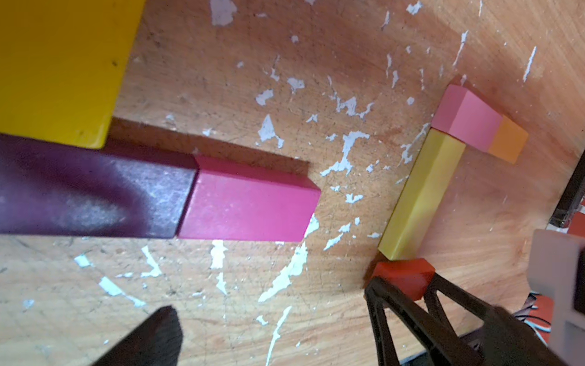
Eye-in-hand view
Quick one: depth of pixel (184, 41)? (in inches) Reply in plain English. Estimated at 4.3 in.
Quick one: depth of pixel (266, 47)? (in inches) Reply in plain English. Estimated at 4.9 in.
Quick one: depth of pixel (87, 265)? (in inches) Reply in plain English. Estimated at 5.1 in.
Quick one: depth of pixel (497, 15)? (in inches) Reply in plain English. Estimated at 7.2 in.
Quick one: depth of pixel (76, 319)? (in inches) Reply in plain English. Estimated at 5.4 in.
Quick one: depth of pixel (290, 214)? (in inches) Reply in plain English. Estimated at 5.8 in.
